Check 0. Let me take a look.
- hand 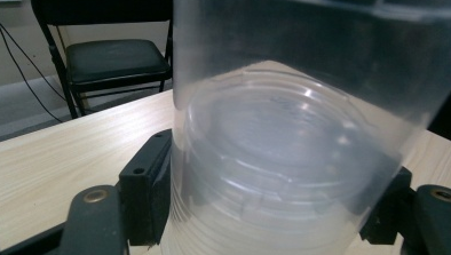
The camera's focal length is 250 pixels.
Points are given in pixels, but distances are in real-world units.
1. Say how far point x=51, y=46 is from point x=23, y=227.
Straight line: 0.822 metres.
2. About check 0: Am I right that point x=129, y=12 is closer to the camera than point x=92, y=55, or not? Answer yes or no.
yes
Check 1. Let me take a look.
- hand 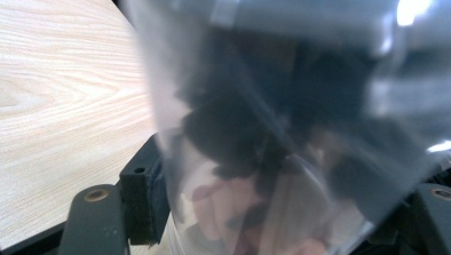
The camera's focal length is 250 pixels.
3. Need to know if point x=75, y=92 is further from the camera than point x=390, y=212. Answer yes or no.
yes
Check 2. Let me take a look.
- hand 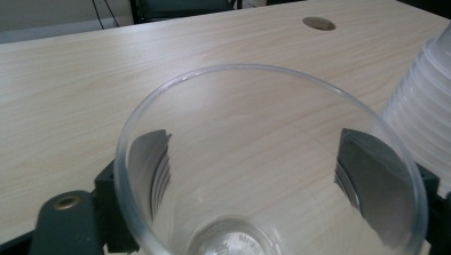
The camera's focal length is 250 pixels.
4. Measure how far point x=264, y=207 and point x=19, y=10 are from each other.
Looks like 1.344 metres.
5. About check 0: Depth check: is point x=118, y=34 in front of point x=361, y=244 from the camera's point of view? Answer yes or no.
no
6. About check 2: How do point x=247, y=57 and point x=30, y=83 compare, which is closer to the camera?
Pretty sure it's point x=30, y=83.
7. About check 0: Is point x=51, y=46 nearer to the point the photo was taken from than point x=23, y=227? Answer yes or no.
no
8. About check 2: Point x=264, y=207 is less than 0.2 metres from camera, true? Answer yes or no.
yes
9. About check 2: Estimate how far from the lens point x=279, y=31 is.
I'd say 0.329 metres.
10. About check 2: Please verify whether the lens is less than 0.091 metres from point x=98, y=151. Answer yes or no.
no
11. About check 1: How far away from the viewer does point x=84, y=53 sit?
Point x=84, y=53 sits about 0.298 metres away.
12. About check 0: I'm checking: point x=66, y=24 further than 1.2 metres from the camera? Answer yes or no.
no
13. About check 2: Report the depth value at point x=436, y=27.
Somewhere near 0.392 metres.
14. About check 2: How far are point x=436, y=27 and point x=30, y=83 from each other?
Close to 0.551 metres.
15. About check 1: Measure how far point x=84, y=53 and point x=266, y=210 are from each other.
~0.311 metres
